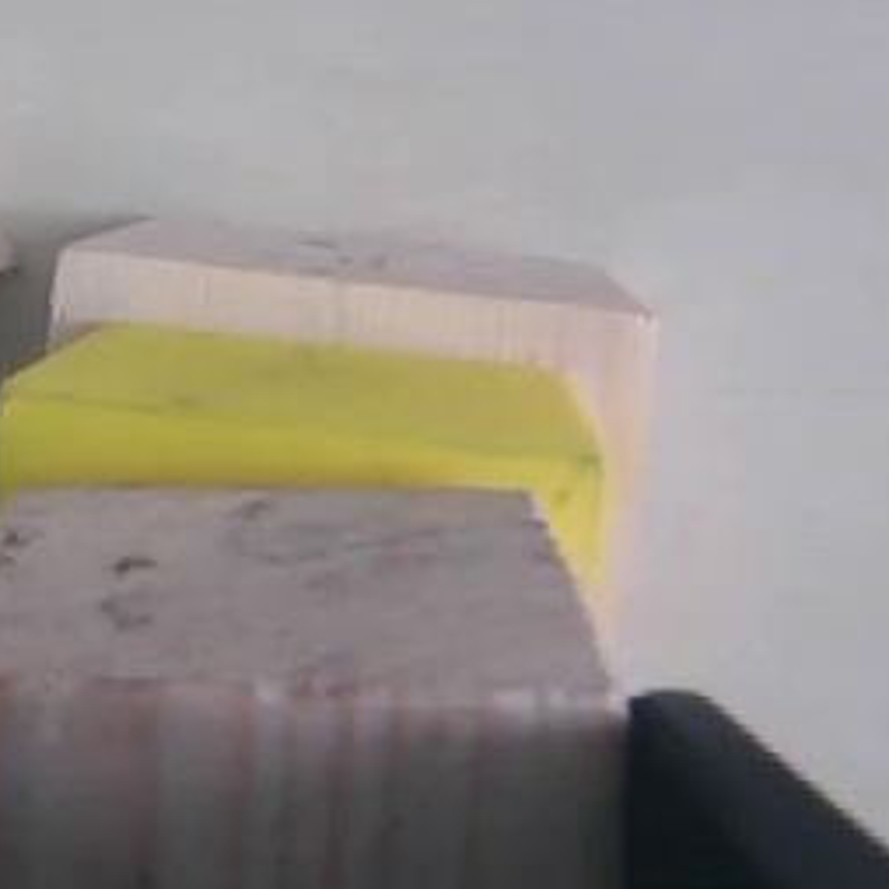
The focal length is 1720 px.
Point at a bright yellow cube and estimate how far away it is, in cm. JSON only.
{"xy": [138, 407], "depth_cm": 17.0}
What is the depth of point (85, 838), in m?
0.107
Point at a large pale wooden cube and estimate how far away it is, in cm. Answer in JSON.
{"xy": [260, 764], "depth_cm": 10.6}
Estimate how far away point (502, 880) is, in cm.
10.7
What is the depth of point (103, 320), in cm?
22.9
